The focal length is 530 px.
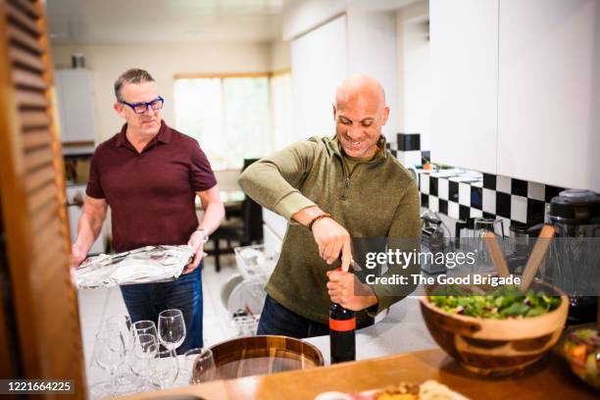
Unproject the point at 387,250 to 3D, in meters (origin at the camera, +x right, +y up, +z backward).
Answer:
(0.29, -0.17, -1.72)

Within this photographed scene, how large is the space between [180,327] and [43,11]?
105 cm

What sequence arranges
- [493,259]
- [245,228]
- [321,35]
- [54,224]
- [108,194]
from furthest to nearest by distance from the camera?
[245,228] → [321,35] → [108,194] → [493,259] → [54,224]

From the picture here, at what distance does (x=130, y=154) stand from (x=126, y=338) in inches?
43.7

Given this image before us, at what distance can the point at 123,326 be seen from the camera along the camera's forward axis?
1380mm

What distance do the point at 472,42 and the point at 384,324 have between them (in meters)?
1.03

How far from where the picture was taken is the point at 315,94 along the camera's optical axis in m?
3.75

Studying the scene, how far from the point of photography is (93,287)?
70.4 inches

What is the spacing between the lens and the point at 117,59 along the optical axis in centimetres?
651

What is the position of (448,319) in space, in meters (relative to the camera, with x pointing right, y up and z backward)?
(0.29, -0.23, -1.01)

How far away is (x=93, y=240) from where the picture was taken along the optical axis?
2.31 m

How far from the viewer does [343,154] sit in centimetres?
179

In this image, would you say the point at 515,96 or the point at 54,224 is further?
the point at 515,96

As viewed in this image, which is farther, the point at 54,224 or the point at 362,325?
the point at 362,325

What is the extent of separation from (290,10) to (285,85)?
2.32 meters

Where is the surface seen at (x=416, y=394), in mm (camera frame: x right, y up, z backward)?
(212, -356, -961)

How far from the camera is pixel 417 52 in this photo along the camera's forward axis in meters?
3.08

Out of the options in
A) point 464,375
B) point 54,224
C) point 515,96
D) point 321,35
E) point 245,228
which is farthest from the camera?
point 245,228

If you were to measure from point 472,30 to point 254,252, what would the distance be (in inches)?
92.2

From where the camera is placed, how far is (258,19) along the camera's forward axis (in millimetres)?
4941

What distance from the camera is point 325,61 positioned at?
349cm

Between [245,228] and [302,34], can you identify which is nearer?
[302,34]

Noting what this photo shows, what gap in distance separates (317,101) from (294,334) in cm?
219
